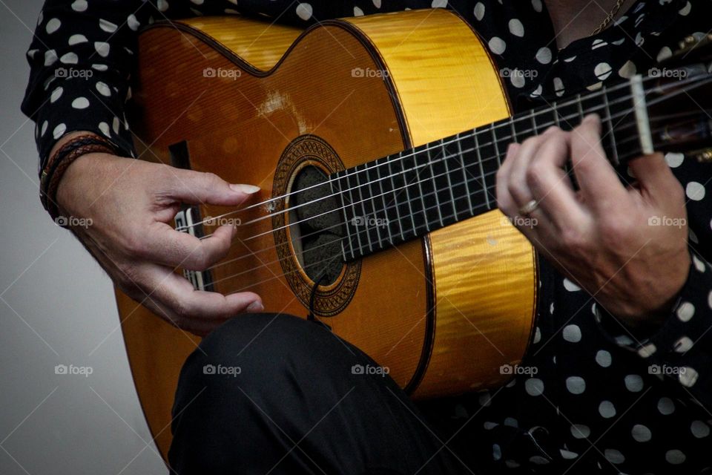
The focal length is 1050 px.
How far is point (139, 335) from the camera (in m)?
0.981
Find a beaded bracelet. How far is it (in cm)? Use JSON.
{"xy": [64, 162], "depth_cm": 89.4}
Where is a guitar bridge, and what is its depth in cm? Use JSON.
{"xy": [196, 230], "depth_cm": 90.7}
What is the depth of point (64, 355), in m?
1.222
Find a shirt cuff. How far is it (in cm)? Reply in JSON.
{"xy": [82, 111], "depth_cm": 91.5}
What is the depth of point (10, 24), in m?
1.236
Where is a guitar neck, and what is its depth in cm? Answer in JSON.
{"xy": [463, 172], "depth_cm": 70.1}
